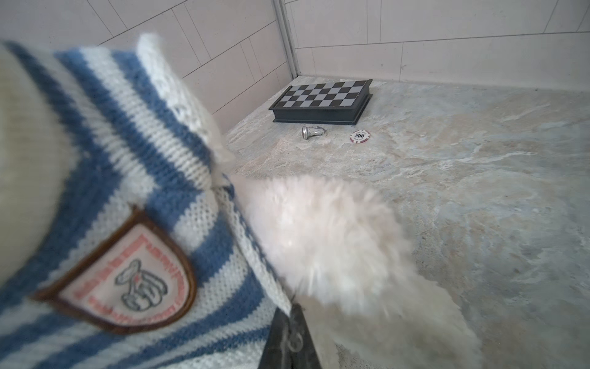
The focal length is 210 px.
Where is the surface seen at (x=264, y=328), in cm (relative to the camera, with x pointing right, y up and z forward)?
(-1.0, -5.9, 10.0)

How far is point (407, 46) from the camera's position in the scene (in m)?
0.508

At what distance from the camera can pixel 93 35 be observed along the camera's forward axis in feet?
1.545

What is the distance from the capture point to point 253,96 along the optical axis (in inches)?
29.91

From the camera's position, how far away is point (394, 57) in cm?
54.2

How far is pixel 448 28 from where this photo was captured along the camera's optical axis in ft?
1.431

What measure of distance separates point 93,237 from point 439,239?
1.118 feet

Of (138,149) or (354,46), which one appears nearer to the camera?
(138,149)

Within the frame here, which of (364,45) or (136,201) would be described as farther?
(364,45)

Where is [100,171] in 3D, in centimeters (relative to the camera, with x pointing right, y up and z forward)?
(-5.4, 0.8, 6.1)

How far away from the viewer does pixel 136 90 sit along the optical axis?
0.065m

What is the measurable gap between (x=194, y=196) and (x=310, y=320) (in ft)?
0.240

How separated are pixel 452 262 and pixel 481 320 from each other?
2.35 inches

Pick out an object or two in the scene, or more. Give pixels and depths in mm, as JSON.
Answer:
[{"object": "shirt", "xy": [127, 159], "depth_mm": 64}]

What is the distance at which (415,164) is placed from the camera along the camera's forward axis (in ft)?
1.180

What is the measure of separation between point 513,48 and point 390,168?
323 mm

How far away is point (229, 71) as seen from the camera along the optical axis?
26.60 inches

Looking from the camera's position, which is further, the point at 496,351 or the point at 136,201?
the point at 496,351
